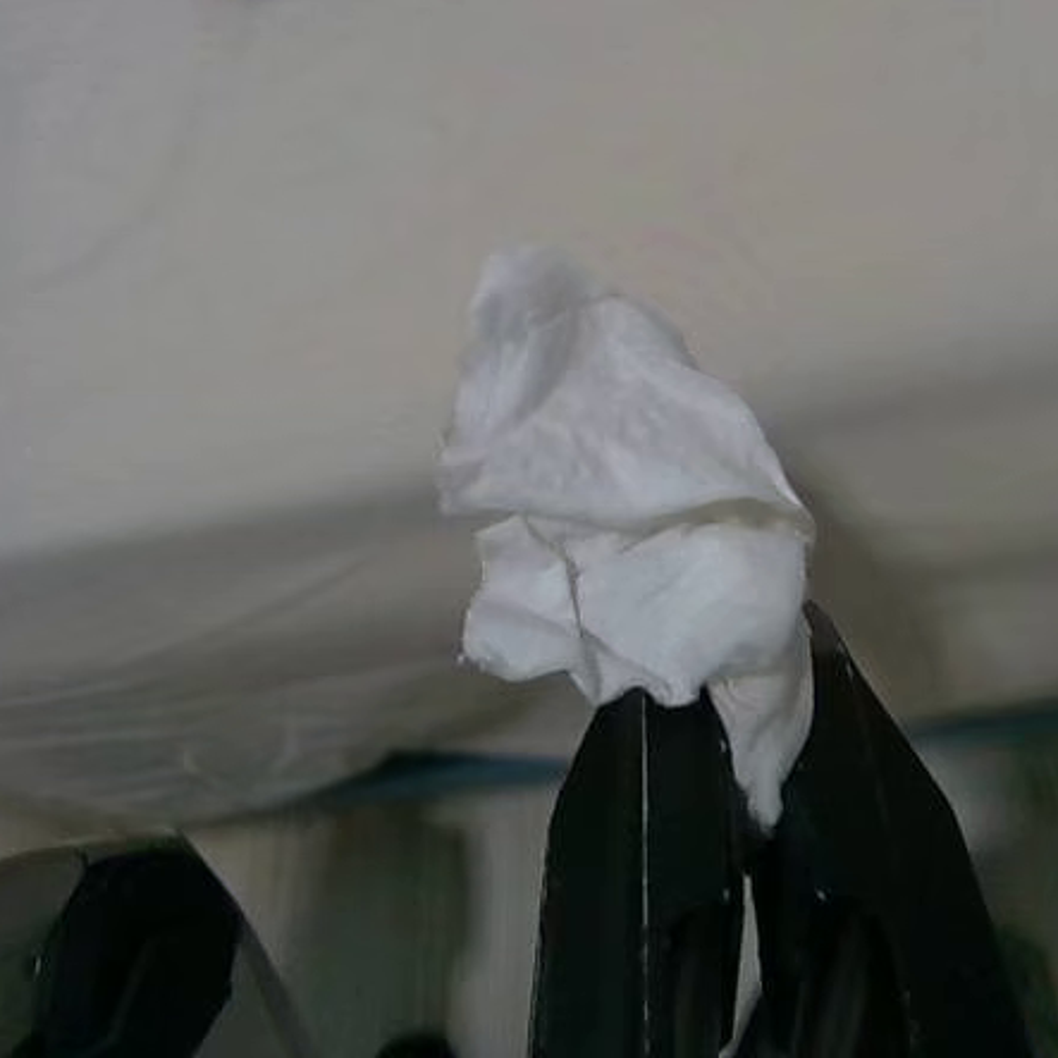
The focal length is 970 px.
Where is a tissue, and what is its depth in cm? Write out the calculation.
Pixel: (646, 545)
Opposite edges: (560, 670), (719, 383)
Apparent span = sqrt((719 - 560)**2 + (670 - 383)**2) = 328 px
Actual span ~ 2.9 cm
Distance from the camera = focal length * actual span / apparent span = 970 * 2.9 / 328 = 8.6 cm
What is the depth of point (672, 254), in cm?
21.0
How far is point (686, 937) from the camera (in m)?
0.066
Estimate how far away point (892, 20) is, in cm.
21.1
